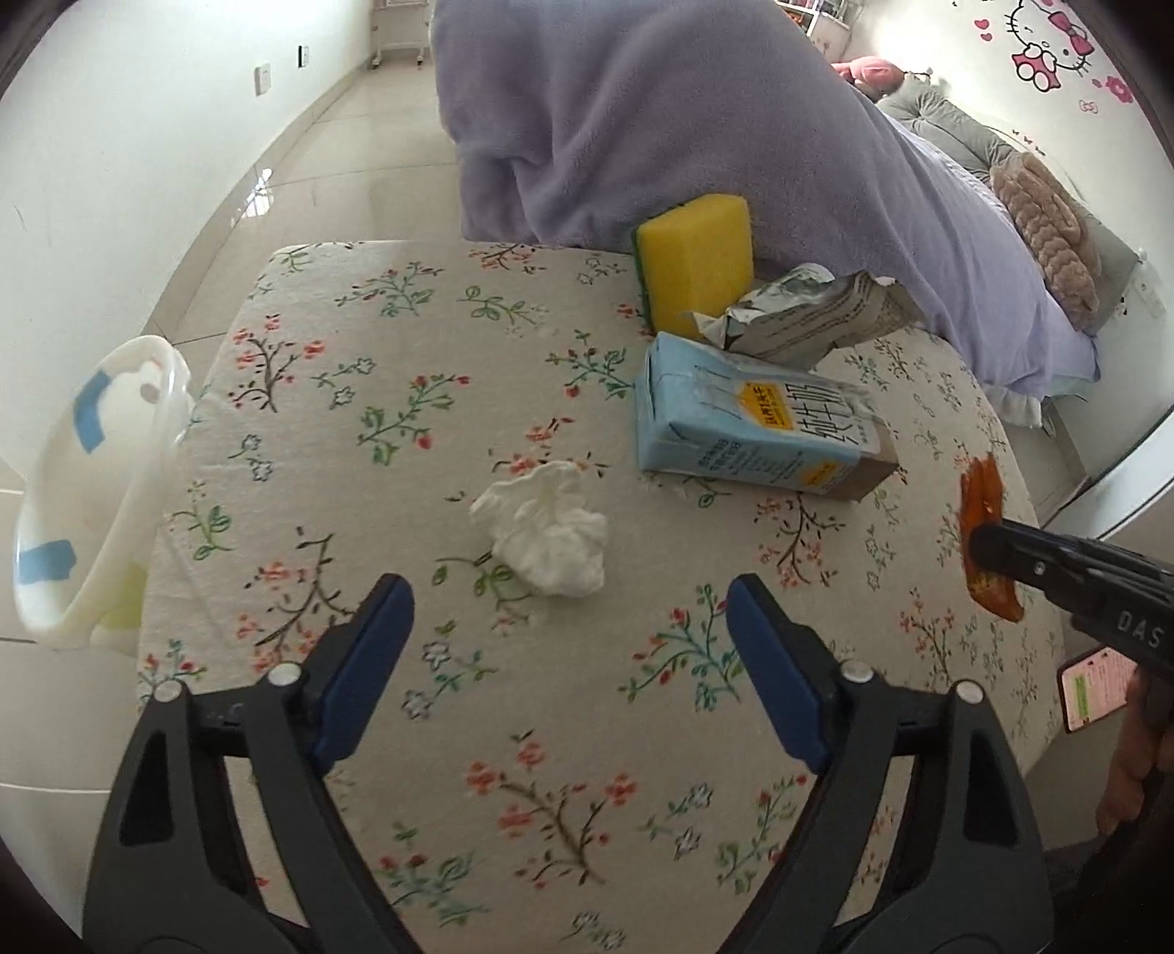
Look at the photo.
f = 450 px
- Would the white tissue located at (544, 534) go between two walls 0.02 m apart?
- nope
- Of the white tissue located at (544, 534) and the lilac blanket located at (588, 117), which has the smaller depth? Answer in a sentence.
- Between the white tissue located at (544, 534) and the lilac blanket located at (588, 117), the one closer to the camera is the white tissue.
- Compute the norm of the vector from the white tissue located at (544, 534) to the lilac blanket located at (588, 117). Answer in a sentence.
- As the crow flies, the white tissue located at (544, 534) to the lilac blanket located at (588, 117) is 0.234 m.
